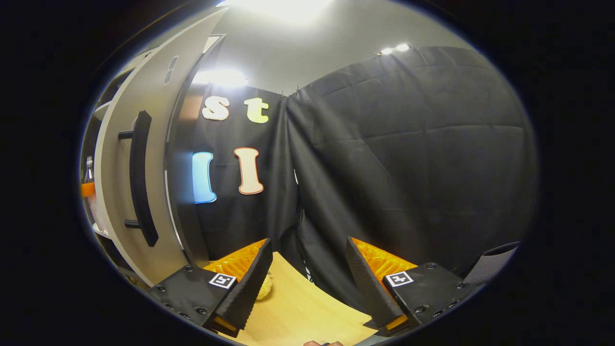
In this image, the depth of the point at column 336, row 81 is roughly 30.1 inches.
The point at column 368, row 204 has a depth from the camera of 26.3 inches.
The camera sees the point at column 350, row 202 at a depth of 29.6 inches.
